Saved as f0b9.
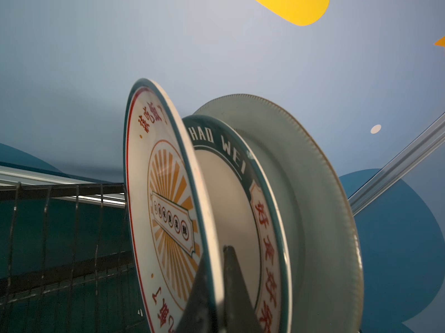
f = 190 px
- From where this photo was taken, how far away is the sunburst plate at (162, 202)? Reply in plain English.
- Somewhere near 0.160 meters.
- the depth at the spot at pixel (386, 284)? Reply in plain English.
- It's about 0.593 meters away.
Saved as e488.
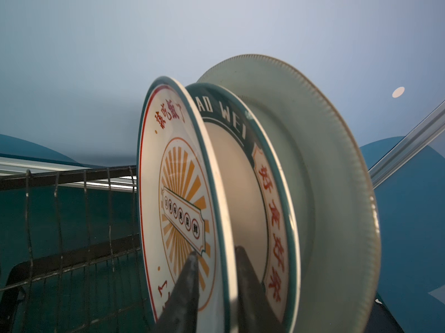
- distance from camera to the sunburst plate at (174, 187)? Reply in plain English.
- Around 0.171 meters.
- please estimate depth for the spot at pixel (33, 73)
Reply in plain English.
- 0.276 meters from the camera.
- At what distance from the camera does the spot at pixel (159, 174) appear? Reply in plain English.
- Somewhere near 0.192 meters.
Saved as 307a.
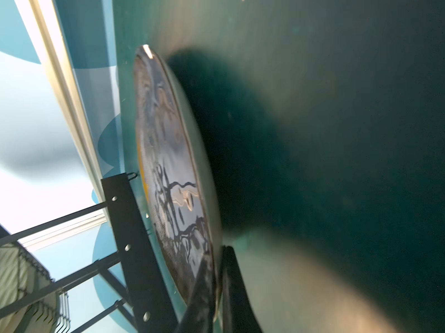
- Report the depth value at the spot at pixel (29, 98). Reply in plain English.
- 0.293 meters, roughly.
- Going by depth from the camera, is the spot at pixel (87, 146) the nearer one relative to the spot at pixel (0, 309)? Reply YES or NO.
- NO
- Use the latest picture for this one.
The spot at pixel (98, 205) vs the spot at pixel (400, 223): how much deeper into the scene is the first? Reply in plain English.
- The gap is 0.295 meters.
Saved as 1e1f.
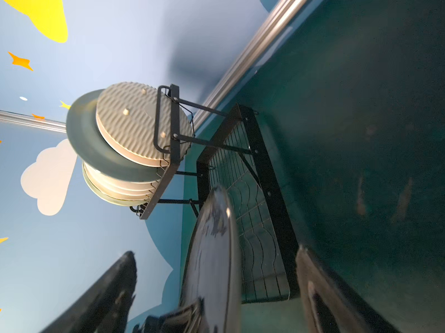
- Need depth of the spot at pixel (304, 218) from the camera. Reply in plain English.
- 0.361 meters.
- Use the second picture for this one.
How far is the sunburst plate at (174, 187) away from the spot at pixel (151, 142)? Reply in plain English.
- Around 0.053 meters.
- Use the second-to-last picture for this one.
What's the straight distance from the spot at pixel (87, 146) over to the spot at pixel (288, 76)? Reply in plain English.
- Around 0.446 meters.
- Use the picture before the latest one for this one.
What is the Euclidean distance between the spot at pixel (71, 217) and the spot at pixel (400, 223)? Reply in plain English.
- roughly 0.419 meters
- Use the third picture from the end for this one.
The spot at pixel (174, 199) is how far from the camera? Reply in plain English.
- Approximately 0.173 meters.
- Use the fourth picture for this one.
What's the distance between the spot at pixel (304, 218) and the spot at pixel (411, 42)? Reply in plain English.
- It's about 0.283 meters.
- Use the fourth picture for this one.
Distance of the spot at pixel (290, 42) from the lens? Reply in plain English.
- Close to 0.441 meters.
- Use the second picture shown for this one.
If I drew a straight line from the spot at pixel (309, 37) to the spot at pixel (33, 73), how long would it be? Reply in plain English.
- Looks like 0.469 meters.
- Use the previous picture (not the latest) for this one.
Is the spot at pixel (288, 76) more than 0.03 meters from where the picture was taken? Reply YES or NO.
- YES
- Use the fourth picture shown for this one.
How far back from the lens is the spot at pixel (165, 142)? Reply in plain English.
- 0.322 meters from the camera.
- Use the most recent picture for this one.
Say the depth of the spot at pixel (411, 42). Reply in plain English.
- 0.252 meters.
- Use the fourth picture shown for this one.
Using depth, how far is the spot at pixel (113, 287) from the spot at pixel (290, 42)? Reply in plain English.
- About 0.531 meters.
